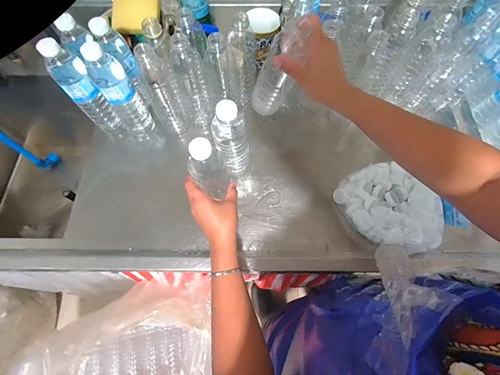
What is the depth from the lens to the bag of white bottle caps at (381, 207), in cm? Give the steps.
Edge pixels: (347, 175), (439, 245)
Actual size across the view ≈ 22.7 cm
Size in pixels = √((439 - 347)² + (245 - 175)²) = 116 px
Focal length ≈ 250 px
Depth = focal length · actual size / size in pixels = 250 · 22.7 / 116 = 48.9 cm
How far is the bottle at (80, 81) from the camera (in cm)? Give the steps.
Edge pixels: (39, 40), (126, 134)
Actual size across the view ≈ 25.4 cm
Size in pixels = √((126 - 39)² + (134 - 40)²) = 128 px
Depth = focal length · actual size / size in pixels = 250 · 25.4 / 128 = 49.6 cm
